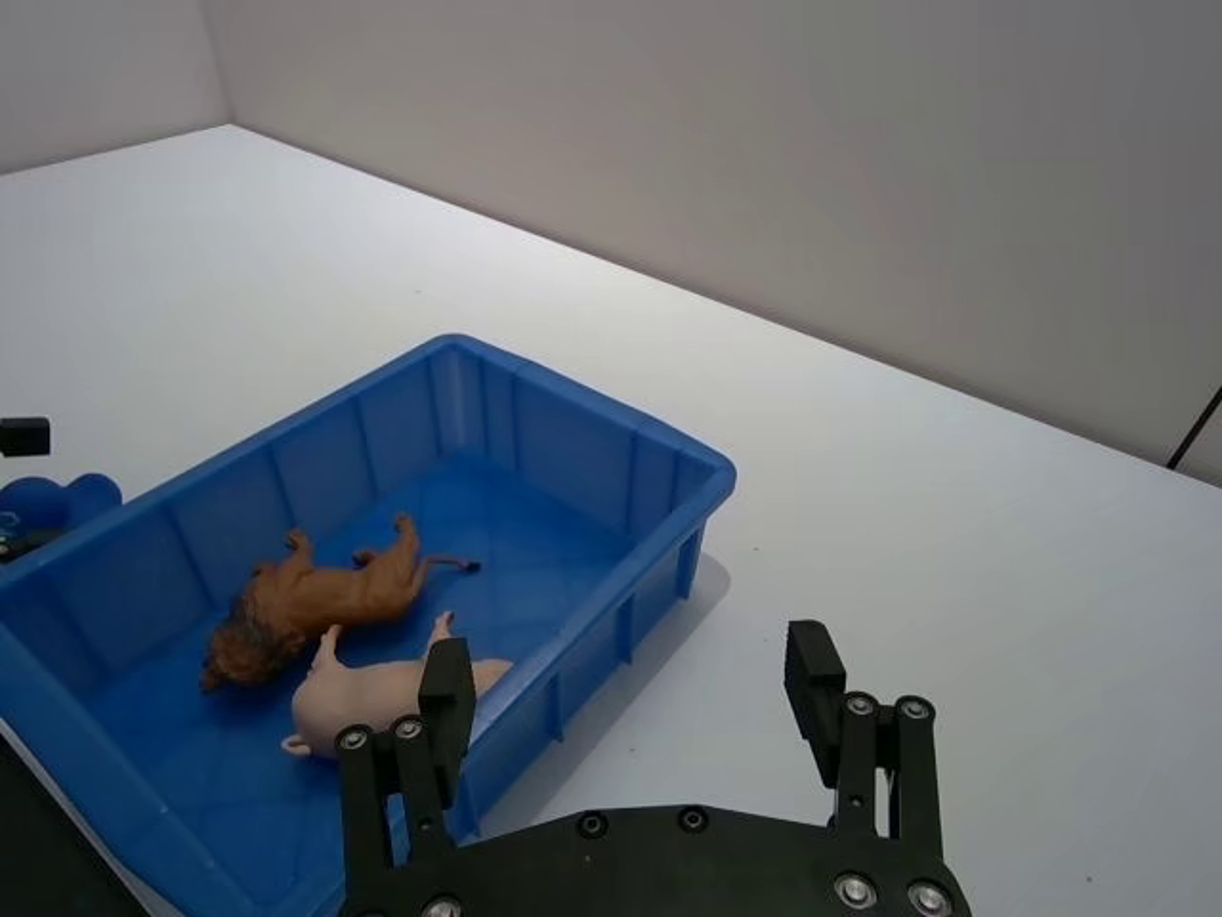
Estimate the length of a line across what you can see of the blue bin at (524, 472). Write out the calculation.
Physical size: about 25.3 cm
Opposite edges: (67, 792), (714, 451)
Size in pixels = sqrt((714 - 67)^2 + (792 - 451)^2) = 731 px
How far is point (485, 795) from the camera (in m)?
0.267
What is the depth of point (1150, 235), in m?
0.408
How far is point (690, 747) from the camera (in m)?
0.302
